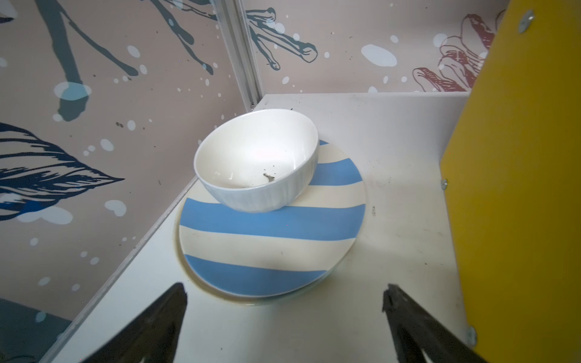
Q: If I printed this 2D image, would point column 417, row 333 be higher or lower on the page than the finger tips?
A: Lower.
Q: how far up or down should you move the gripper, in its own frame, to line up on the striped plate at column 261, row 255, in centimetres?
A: Down: 5.6 centimetres.
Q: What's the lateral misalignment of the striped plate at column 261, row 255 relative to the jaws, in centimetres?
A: Left: 2.4 centimetres.
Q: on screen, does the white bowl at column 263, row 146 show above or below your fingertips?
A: Above.
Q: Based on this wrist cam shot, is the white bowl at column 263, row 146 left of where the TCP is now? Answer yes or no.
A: Yes.
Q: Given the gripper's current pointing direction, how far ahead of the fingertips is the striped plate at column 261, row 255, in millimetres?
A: 75 millimetres.
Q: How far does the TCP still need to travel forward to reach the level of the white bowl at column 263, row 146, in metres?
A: 0.173 metres.
